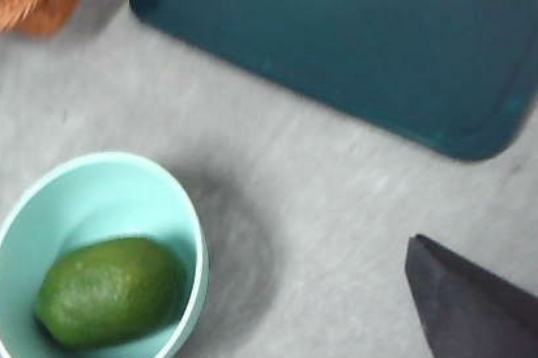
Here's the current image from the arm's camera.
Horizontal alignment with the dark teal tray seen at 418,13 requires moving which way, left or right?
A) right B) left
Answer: A)
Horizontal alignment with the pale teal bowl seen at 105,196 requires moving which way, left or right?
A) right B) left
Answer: B)
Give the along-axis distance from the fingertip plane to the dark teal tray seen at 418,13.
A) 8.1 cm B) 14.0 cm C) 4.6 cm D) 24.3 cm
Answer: D)
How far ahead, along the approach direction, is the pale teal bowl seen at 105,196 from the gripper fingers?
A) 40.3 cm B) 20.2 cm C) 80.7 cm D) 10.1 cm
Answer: B)
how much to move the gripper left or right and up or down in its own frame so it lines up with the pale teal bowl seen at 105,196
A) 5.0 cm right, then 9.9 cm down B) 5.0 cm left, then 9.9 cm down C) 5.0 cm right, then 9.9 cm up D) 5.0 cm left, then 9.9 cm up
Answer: B)
